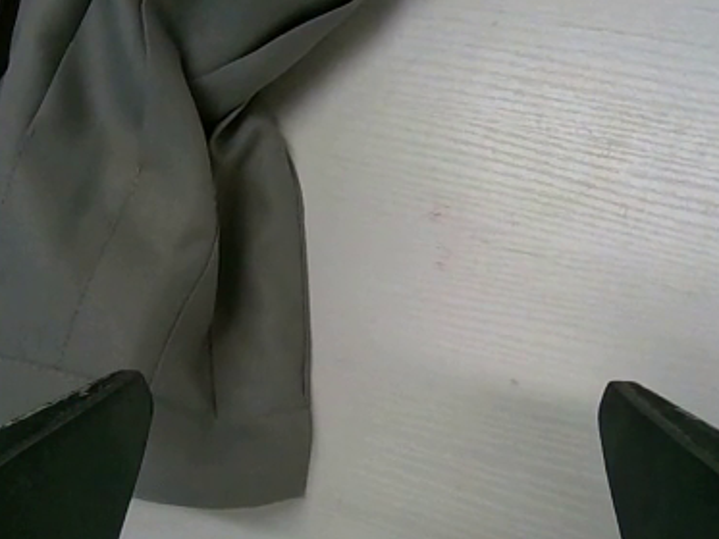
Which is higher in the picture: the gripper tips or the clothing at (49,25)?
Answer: The clothing at (49,25) is higher in the picture.
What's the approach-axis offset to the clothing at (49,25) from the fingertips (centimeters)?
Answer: About 26.0cm.
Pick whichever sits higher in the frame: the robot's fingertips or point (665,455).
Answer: The robot's fingertips are higher in the frame.
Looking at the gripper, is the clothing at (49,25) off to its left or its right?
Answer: Left, judging by the image.
